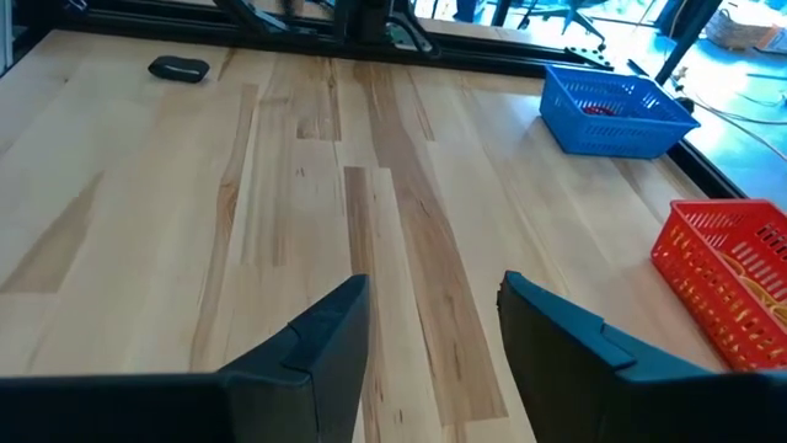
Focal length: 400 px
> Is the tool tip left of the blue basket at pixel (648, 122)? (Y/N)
Y
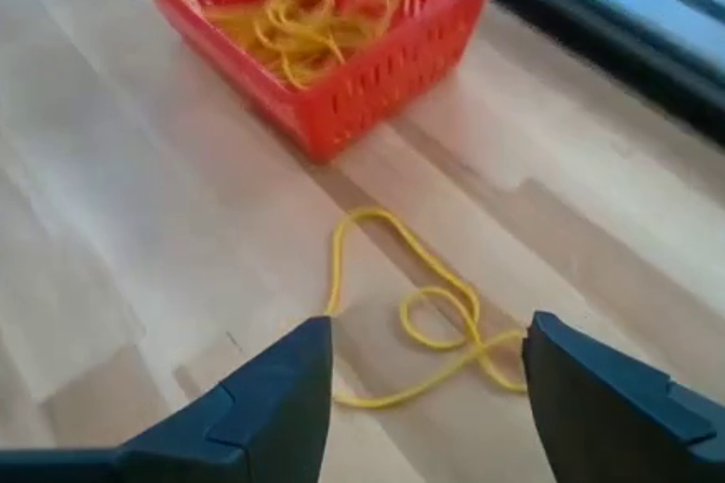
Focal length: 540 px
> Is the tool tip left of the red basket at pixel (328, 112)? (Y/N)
N
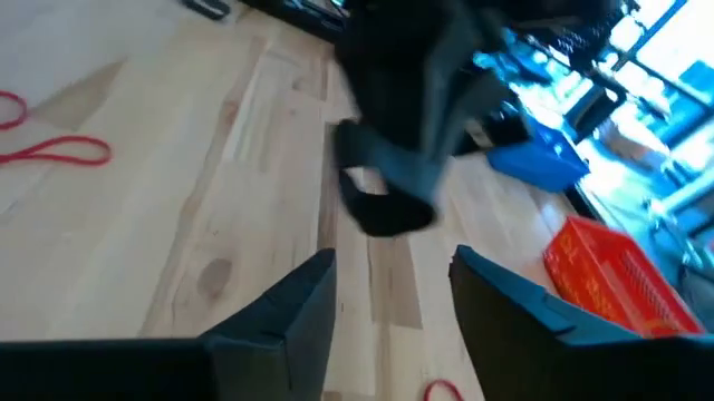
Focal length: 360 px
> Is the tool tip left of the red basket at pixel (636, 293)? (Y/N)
Y
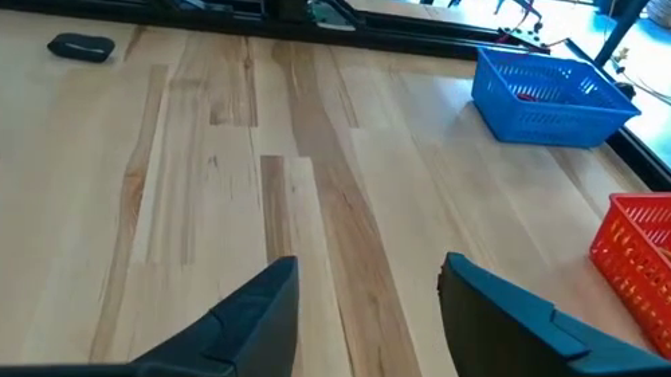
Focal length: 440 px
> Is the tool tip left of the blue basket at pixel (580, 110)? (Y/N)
Y
